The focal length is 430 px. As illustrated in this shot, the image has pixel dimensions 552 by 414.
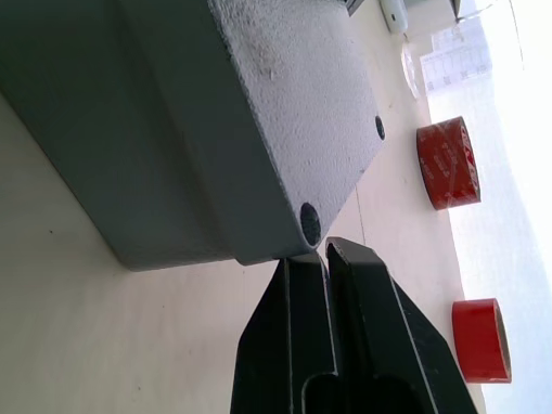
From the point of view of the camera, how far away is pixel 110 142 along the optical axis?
87mm

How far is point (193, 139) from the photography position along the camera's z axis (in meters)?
0.076

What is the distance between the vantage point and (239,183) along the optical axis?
0.078 meters

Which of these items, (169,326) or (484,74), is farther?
(484,74)

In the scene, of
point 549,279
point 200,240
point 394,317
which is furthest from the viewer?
point 549,279

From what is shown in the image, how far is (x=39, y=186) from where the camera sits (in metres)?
0.094

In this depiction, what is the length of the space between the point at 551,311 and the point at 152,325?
0.726 metres

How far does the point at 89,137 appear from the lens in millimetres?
88

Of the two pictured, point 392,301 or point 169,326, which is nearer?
point 392,301

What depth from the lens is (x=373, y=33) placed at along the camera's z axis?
426 mm

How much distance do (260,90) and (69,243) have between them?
0.192 ft

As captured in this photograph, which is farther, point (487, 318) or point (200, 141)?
point (487, 318)

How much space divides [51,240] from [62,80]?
0.116 feet

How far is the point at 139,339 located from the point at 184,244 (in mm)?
33

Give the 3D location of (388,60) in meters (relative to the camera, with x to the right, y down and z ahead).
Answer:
(0.117, -0.152, 0.460)

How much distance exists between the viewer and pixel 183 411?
0.119 m

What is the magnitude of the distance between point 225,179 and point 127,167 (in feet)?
0.080

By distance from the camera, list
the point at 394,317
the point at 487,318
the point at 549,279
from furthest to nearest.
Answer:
the point at 549,279, the point at 487,318, the point at 394,317

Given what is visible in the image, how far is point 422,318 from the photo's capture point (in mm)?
70

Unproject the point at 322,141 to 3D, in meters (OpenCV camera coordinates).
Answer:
(0.010, -0.014, 0.096)

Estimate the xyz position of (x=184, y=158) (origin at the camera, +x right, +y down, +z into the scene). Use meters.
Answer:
(-0.017, -0.009, 0.081)

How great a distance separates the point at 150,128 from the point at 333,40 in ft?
0.203

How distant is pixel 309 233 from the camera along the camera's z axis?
0.081m
